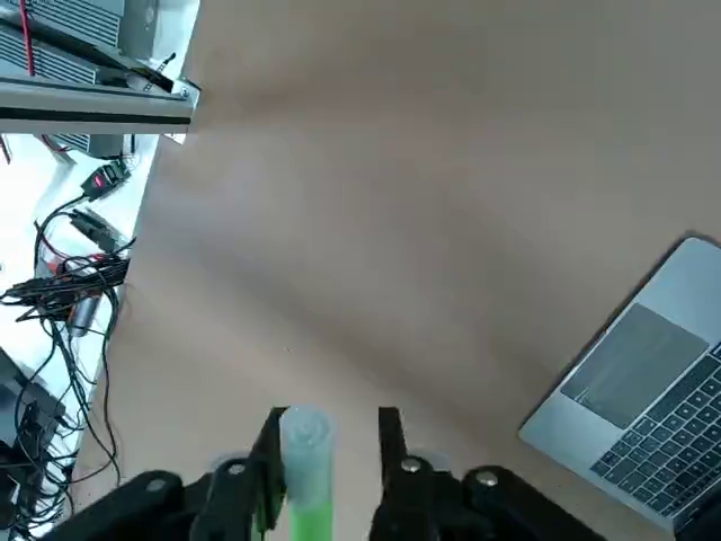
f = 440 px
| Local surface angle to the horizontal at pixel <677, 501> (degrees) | 2° |
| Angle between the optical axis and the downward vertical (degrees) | 25° |
